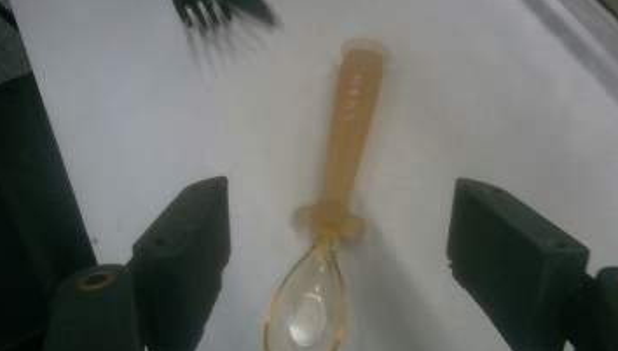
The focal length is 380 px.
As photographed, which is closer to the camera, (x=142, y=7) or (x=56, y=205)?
(x=142, y=7)

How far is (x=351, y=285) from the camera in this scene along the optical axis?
0.14 m

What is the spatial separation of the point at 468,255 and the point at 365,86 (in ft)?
0.28

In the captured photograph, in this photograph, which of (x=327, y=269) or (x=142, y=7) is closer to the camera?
(x=327, y=269)

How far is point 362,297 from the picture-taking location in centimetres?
14.3

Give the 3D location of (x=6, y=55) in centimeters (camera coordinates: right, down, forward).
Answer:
(-82.8, -33.0, 102.1)

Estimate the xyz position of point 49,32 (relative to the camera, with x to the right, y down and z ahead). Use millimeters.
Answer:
(-135, -74, 194)

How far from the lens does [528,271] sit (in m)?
0.07

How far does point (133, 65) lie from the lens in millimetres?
183

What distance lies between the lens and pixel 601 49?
164mm

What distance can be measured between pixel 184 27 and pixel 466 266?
6.64 inches

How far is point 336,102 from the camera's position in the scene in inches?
6.03

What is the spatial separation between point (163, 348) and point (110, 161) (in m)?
0.12

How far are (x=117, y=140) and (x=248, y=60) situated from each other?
0.232 feet

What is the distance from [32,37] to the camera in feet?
0.64

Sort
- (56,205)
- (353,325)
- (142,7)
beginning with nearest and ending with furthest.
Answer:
(353,325) → (142,7) → (56,205)

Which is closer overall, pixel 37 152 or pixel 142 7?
pixel 142 7

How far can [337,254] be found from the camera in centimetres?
14.8

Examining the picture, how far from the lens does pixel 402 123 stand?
162 millimetres

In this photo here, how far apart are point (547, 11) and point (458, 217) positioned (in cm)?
13.6

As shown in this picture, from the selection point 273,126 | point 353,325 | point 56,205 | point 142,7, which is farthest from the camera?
point 56,205

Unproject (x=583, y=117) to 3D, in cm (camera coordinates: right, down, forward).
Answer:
(11.3, -2.4, 15.6)
